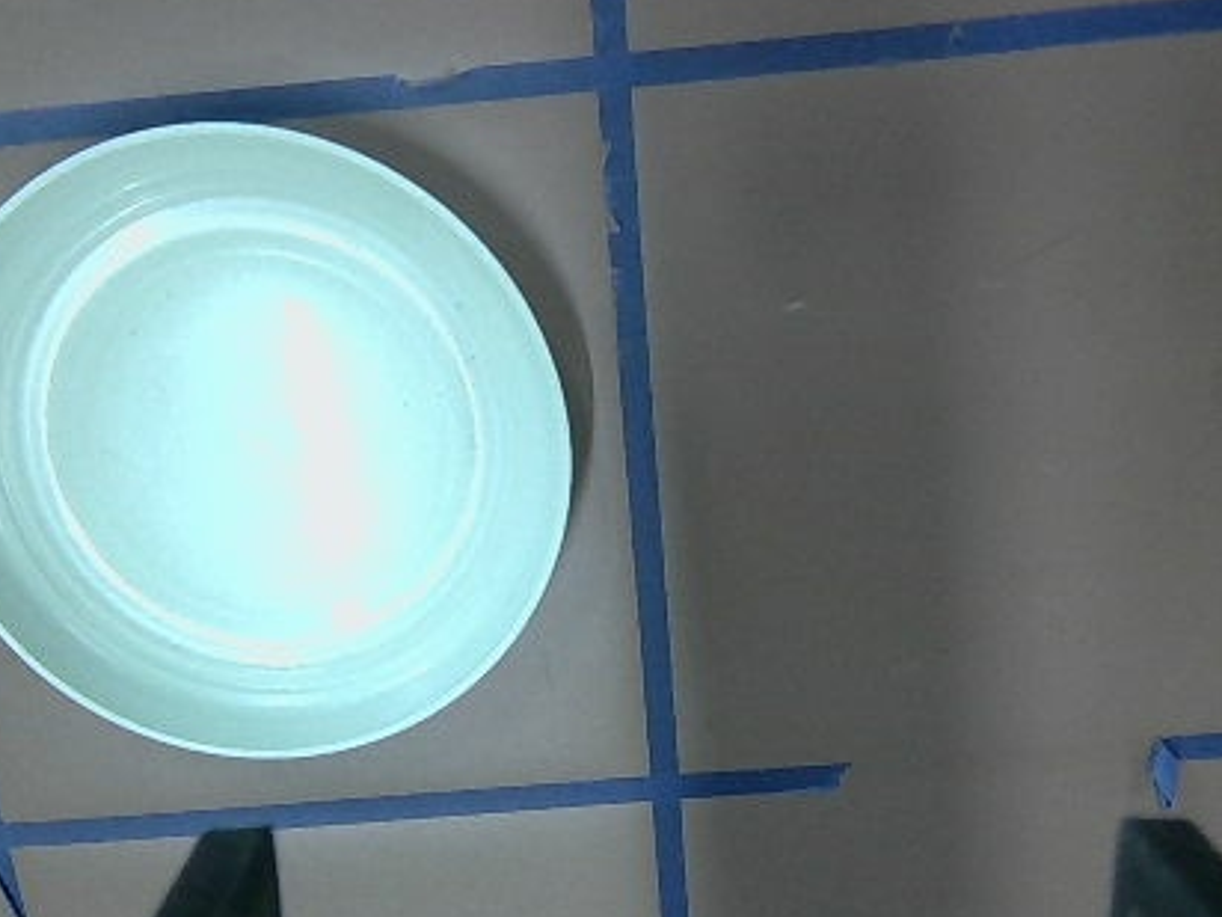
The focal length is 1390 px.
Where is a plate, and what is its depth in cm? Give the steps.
Position in the image: (244, 428)
Endpoints: (243, 126), (243, 755)
Size in the image = 755 - 126 = 629 px
Actual size ≈ 19.8 cm
Depth = focal length × actual size / size in the image = 1390 × 19.8 / 629 = 43.8 cm
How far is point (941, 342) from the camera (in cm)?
42.9
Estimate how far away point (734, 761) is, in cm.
47.8
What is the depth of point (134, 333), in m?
0.42
